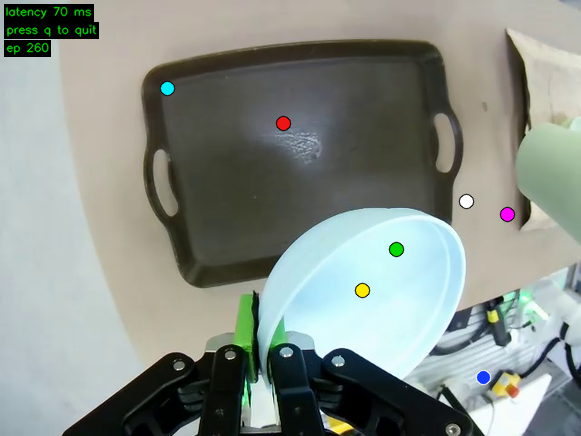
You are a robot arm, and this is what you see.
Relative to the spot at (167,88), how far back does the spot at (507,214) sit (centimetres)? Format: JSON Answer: {"value_cm": 12.0}
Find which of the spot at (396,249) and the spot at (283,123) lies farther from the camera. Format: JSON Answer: {"value": "spot at (283,123)"}
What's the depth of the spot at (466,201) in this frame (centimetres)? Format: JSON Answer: {"value_cm": 47.0}
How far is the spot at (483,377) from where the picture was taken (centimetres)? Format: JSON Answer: {"value_cm": 82.4}
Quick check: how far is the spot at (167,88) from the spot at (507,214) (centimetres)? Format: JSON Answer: {"value_cm": 57.2}
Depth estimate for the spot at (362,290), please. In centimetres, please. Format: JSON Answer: {"value_cm": 16.8}
